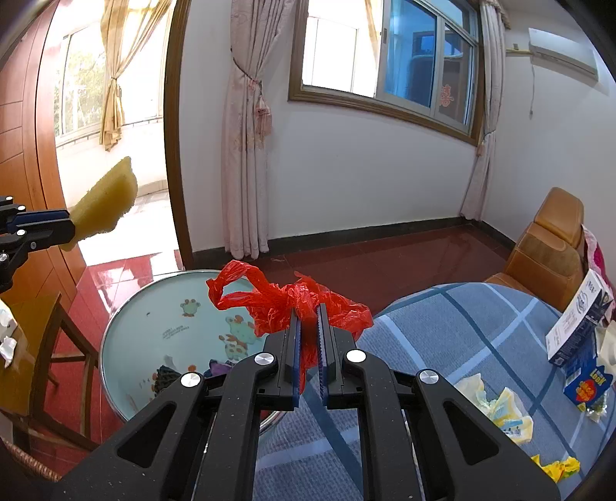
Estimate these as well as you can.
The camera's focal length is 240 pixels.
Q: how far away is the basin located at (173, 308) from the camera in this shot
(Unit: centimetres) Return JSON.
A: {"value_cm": 29.0}
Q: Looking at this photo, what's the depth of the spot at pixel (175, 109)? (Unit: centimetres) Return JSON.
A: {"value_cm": 76.6}
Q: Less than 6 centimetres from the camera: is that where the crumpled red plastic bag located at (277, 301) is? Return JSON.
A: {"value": false}
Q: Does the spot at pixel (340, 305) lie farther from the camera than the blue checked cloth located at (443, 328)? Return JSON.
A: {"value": false}
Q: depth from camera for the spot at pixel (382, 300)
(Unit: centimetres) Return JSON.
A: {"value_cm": 117.7}
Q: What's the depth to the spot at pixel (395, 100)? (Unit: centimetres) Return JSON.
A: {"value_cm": 121.4}
